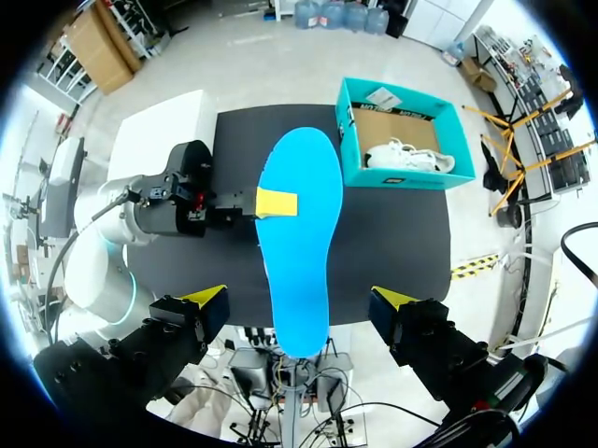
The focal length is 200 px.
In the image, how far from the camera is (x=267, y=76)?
57.33 inches

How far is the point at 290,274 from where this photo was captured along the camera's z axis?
0.191 metres

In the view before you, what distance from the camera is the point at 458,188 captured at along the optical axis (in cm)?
137.0

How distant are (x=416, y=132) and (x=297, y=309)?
701 mm

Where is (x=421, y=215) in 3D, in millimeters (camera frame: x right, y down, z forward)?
(391, -17, 555)

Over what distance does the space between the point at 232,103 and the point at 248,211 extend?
1703 mm

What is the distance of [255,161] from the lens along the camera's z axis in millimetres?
569

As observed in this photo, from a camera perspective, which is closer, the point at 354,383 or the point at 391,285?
the point at 391,285

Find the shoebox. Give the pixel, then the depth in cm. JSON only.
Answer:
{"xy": [401, 134], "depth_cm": 57.3}

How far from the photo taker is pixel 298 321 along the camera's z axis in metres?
0.191

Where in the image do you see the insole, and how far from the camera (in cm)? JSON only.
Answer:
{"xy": [299, 244], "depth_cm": 19.3}

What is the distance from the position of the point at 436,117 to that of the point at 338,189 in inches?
26.78

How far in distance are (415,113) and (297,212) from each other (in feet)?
2.191

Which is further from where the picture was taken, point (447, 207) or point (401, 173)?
point (447, 207)

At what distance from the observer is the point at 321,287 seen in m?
0.193

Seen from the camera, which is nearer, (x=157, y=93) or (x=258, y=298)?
(x=258, y=298)

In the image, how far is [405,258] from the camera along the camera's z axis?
543 millimetres

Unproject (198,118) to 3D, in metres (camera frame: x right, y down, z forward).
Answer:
(-0.281, -0.281, 0.439)

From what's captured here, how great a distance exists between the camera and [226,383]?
1.164 meters
